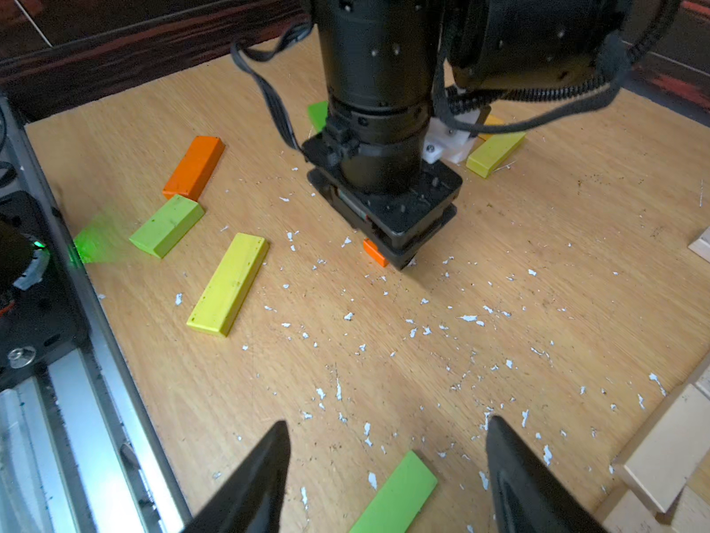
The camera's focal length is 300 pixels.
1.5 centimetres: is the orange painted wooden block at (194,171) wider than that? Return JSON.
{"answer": true}
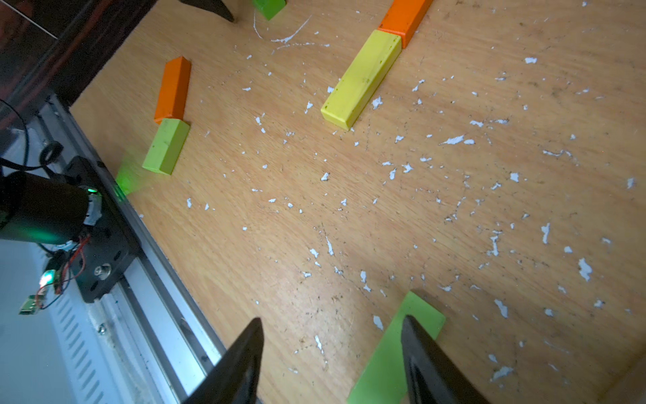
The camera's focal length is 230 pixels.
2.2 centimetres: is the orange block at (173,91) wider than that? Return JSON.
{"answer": true}
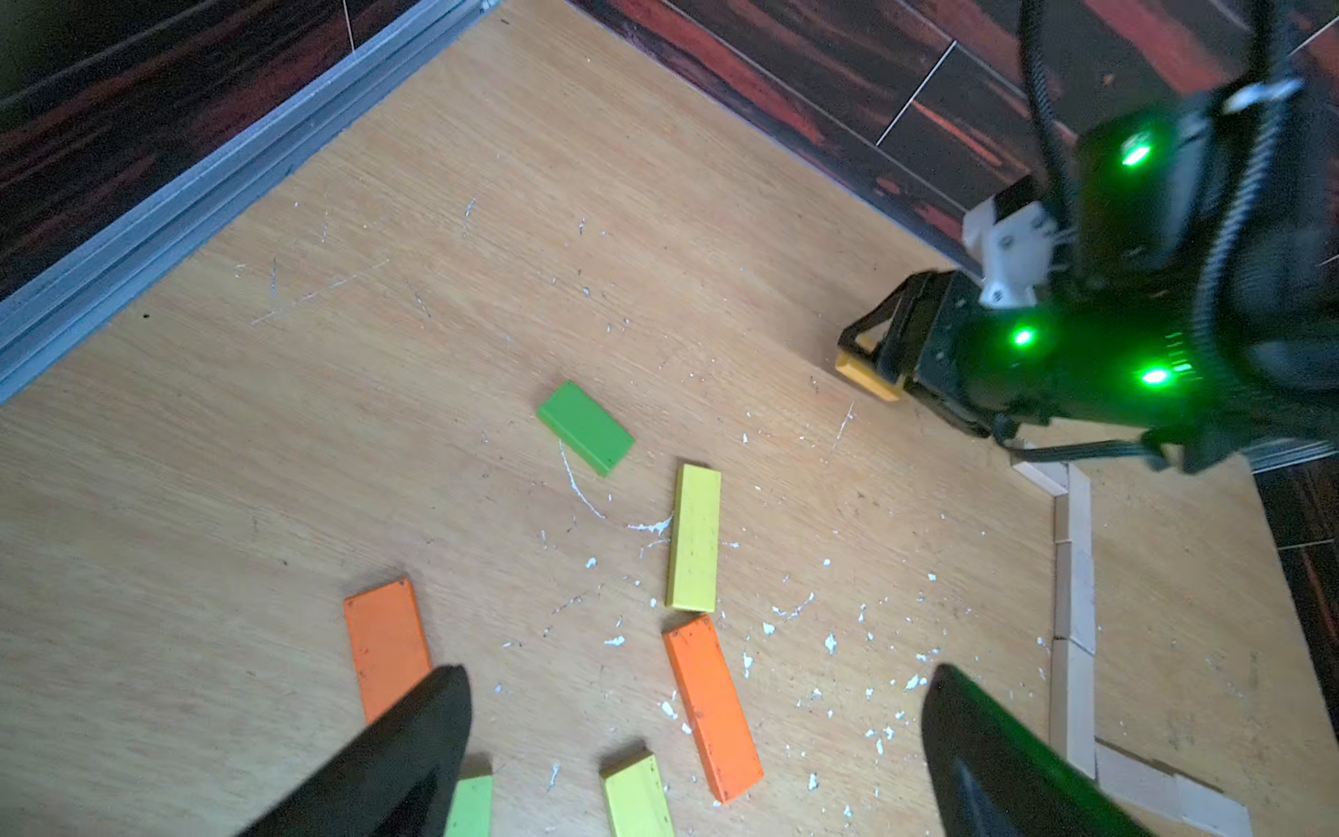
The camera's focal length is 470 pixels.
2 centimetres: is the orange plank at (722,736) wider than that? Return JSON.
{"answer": true}
